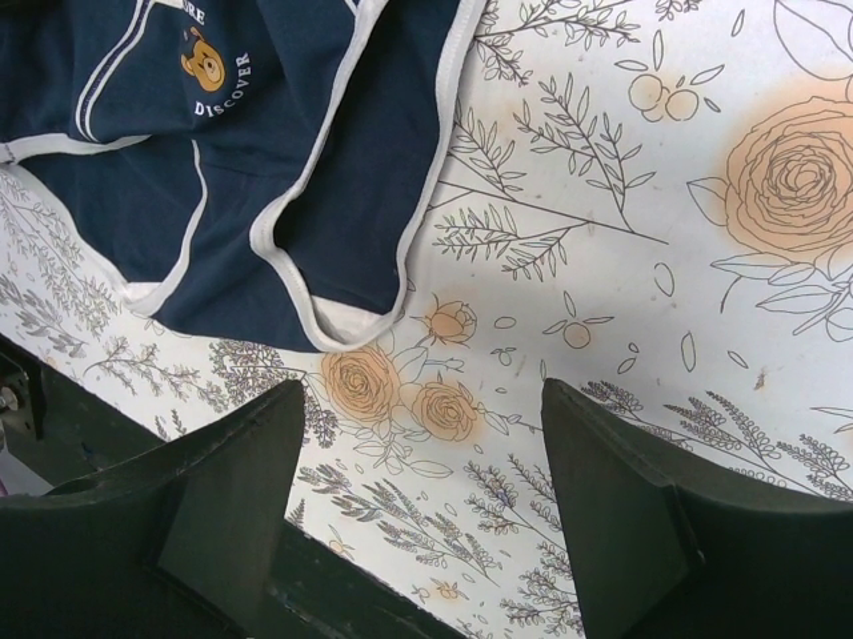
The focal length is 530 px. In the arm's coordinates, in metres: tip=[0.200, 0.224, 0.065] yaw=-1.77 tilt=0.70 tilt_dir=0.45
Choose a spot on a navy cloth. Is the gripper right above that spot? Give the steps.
Navy cloth: at (227, 83)
Where the gripper would land: (488, 336)
Gap right in the image ≈ -0.083 m
Gap up in the image ≈ 0.087 m
Image right, in the arm's axes = (cos(yaw), sin(yaw)) = (cos(-1.77), sin(-1.77)) = (-0.198, -0.980)
Image up, in the arm's axes = (-sin(yaw), cos(yaw)) = (0.980, -0.198)
Move = gap right × image right + gap up × image up = -0.083 × (-0.198, -0.980) + 0.087 × (0.980, -0.198) = (0.102, 0.064) m
Goal = tip + move = (0.200, 0.224) + (0.102, 0.064) = (0.302, 0.288) m
Length of the move = √(0.102² + 0.064²) = 0.120 m
Lined up (within 0.02 m)? 0.120 ≥ 0.02, so no
